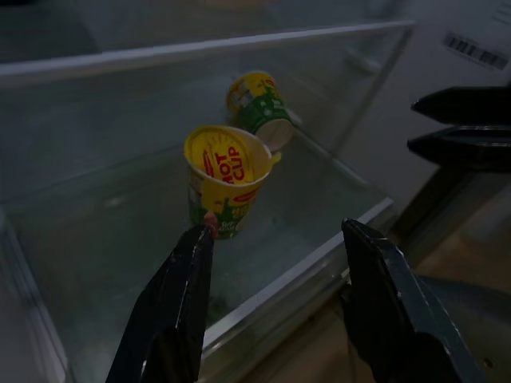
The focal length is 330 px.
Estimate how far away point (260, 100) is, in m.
0.395
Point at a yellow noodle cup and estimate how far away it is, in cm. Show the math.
Position in the image: (231, 163)
Edges: (185, 157), (254, 197)
Apparent span = √((254 − 185)² + (197 − 157)²) = 80 px
Physical span ≈ 6.6 cm
Depth = focal length × physical span ÷ apparent span = 330 × 6.6 ÷ 80 = 27.2 cm
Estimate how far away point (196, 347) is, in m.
0.078
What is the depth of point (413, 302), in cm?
6.9
